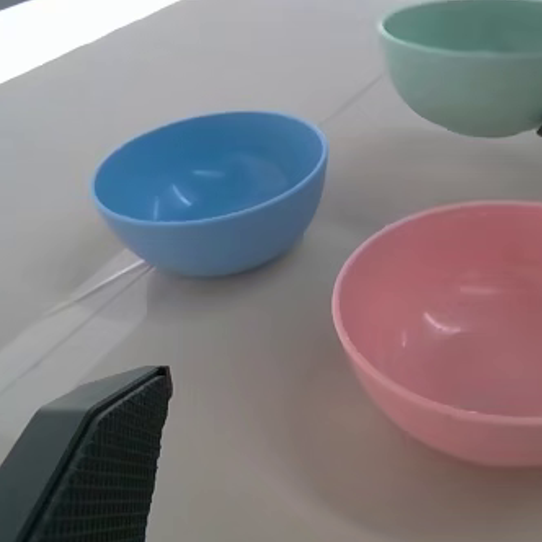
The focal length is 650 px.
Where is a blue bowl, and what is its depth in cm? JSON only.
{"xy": [213, 186], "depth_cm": 41.3}
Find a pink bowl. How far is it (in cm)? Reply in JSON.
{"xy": [515, 327], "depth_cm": 29.1}
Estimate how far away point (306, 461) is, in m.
0.255
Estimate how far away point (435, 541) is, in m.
0.223
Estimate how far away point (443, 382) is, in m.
0.275
